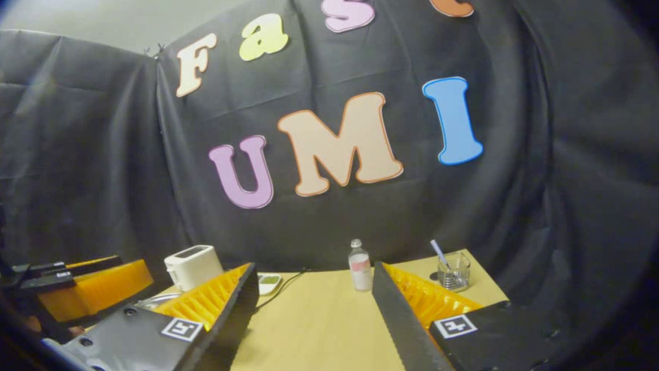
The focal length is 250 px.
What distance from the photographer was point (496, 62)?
61.5cm

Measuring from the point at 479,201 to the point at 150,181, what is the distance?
135.4 cm

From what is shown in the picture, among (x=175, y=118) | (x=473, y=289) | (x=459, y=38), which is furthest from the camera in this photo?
(x=175, y=118)

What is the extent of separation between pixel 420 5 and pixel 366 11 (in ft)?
0.74

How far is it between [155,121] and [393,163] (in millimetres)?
1140

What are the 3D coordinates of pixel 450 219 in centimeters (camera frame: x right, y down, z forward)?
(41.7, 14.1, 74.7)

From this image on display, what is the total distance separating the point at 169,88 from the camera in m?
0.90

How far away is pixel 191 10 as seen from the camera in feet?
2.61

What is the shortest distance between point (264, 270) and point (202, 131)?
2.359ft

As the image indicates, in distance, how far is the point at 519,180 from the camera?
666 millimetres

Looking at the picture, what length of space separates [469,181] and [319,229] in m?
0.56

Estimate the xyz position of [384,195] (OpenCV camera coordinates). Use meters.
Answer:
(0.183, 0.041, 0.780)

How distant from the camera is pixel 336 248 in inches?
33.37

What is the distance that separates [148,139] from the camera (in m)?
0.91

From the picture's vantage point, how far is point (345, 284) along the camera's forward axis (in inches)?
28.73

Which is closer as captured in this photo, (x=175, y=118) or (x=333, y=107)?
(x=333, y=107)

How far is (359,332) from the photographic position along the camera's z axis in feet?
1.56

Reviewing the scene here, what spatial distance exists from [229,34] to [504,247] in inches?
60.38

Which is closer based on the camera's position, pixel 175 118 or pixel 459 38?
pixel 459 38

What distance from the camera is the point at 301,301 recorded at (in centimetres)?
65.6

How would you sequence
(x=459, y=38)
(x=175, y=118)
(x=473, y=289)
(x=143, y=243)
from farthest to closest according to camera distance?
(x=175, y=118) → (x=143, y=243) → (x=459, y=38) → (x=473, y=289)

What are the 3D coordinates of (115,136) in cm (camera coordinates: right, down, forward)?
(-93.8, -21.8, 71.9)

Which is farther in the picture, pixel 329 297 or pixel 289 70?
pixel 289 70
